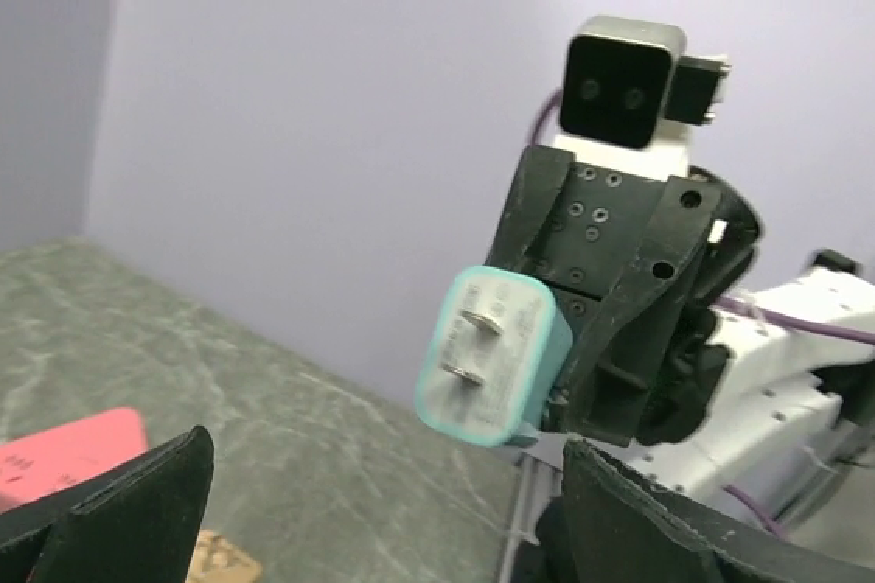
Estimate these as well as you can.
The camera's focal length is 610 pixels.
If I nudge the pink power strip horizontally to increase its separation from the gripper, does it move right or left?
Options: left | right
left
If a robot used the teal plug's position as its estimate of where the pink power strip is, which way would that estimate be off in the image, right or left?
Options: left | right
right
